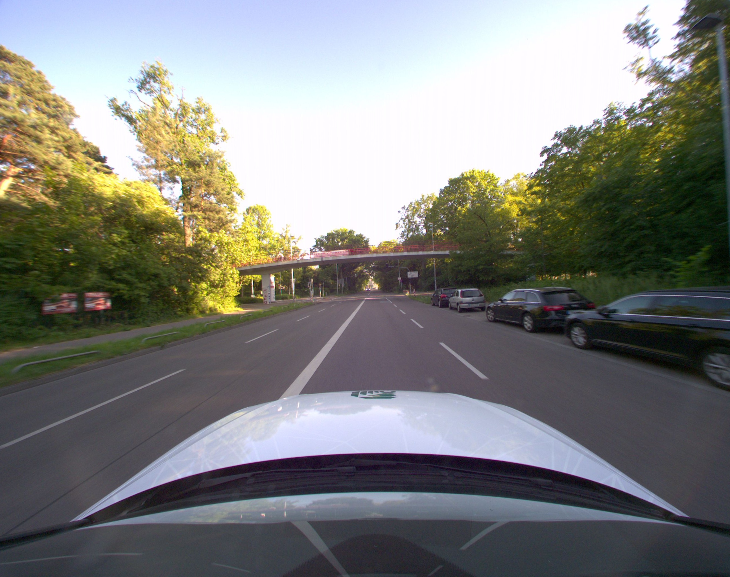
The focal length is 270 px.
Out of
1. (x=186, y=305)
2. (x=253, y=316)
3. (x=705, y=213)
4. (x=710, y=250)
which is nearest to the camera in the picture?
(x=710, y=250)

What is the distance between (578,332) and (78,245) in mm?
20386

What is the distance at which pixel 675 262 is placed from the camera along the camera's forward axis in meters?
8.54

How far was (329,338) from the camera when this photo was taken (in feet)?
27.6

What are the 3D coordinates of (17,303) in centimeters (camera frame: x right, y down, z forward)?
(-1264, 53, 1021)

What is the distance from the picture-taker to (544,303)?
8.56 meters

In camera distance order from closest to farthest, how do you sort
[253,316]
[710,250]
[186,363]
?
1. [186,363]
2. [710,250]
3. [253,316]

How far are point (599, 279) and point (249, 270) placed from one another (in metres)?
34.3

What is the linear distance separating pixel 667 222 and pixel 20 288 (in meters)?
24.5

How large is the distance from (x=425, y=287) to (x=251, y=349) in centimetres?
6232

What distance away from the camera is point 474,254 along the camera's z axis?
25048 millimetres

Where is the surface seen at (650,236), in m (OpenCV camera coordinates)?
(12.24, -2.17, 11.47)

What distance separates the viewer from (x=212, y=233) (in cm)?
2056

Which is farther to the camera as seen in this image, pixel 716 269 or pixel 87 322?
pixel 87 322

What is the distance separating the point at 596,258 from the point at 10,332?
24.6 meters

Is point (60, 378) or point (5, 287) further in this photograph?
point (5, 287)

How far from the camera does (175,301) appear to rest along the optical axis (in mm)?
20257

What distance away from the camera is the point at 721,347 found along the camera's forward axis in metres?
3.95

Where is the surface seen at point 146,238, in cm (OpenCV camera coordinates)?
(-1351, -306, 1721)

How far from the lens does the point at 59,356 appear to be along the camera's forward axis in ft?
23.7

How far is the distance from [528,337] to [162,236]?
2376 cm

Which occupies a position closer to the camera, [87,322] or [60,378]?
[60,378]

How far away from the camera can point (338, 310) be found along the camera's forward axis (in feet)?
64.2
